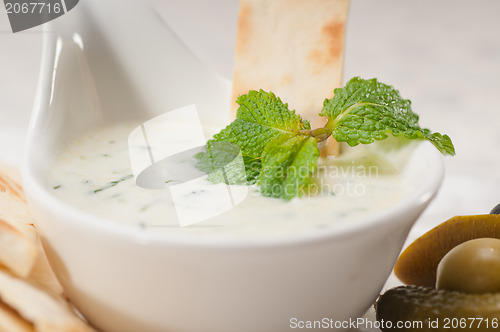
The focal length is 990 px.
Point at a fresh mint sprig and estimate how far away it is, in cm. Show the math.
Pixel: (295, 139)
Edge pixels: (197, 163), (417, 115)
Apparent size = √((417 - 197)² + (163 - 115)²) = 225 px
True size ≈ 5.3 cm
Distance = focal length · true size / apparent size = 990 · 5.3 / 225 = 23.3 cm
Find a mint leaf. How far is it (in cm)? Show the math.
Pixel: (375, 115)
Edge pixels: (325, 101), (450, 139)
Apparent size = √((450 - 325)² + (139 - 101)²) = 131 px
True size ≈ 3.1 cm
Distance = focal length · true size / apparent size = 990 · 3.1 / 131 = 23.4 cm
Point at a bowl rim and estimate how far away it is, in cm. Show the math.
Pixel: (235, 242)
Edge pixels: (37, 221), (433, 197)
Apparent size = √((433 - 37)² + (221 - 197)²) = 397 px
True size ≈ 7.6 cm
Distance = focal length · true size / apparent size = 990 · 7.6 / 397 = 19.0 cm
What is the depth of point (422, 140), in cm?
23.2
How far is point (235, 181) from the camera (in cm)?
22.5
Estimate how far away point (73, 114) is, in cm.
25.5
